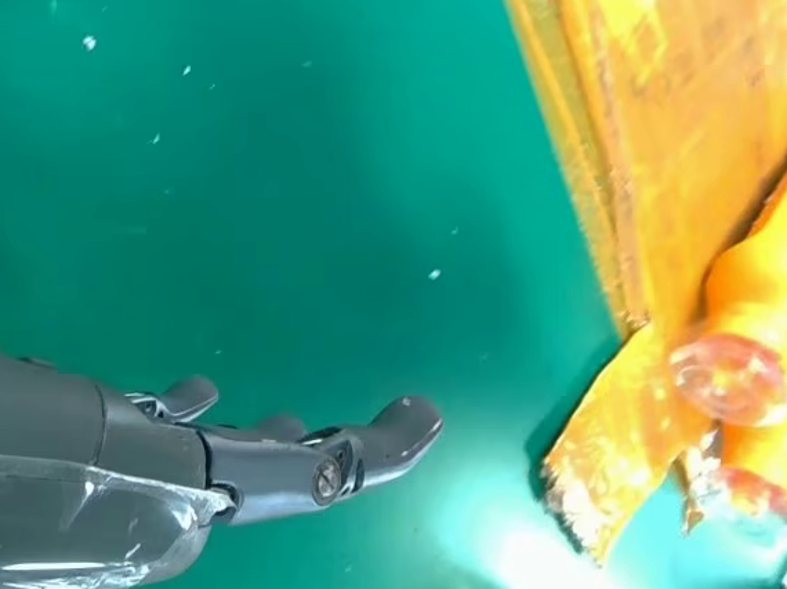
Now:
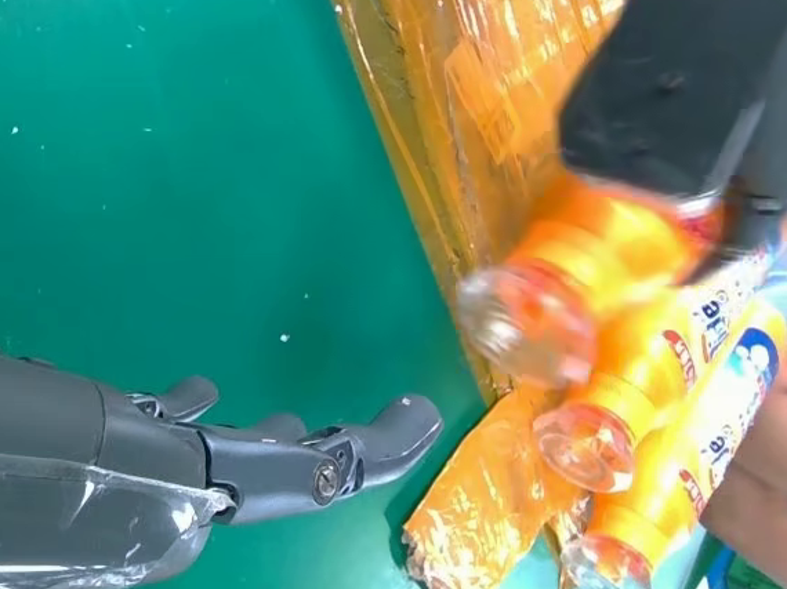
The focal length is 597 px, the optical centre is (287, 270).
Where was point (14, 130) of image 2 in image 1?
[186, 71]
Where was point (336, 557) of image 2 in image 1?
[480, 490]
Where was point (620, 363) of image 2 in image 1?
[773, 293]
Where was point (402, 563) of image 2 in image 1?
[540, 496]
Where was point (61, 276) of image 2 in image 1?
[233, 218]
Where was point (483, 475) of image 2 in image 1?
[619, 408]
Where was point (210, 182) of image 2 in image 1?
[365, 116]
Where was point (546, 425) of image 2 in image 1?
[684, 358]
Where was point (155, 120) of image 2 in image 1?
[313, 54]
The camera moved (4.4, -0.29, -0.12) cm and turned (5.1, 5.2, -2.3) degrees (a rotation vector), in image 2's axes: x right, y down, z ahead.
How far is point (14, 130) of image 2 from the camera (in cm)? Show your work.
In image 1: (186, 71)
Lens distortion: small
With the camera's turn undone = (186, 71) rotated by (-5.1, -5.2, 2.3) degrees = (140, 120)
Shift in x = 140 - 14 = 126 px
Pixels from centre = 140 - 287 = -147 px
Depth = (focal length * move right - pixels from centre * move ahead) / shift = (597 * 4.4 - (-147) * (-0.12)) / 126 = (2626.8 - 17.64) / 126 = 2609.16 / 126 = 20.7 cm
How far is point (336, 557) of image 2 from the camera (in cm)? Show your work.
In image 1: (480, 490)
Lens distortion: small
With the camera's turn undone = (480, 490) rotated by (-5.1, -5.2, 2.3) degrees = (418, 553)
Shift in x = 418 - 336 = 82 px
Pixels from centre = 418 - 287 = 131 px
Depth = (focal length * move right - pixels from centre * move ahead) / shift = (597 * 4.4 - 131 * (-0.12)) / 82 = (2626.8 - (-15.72)) / 82 = 2642.52 / 82 = 32.2 cm
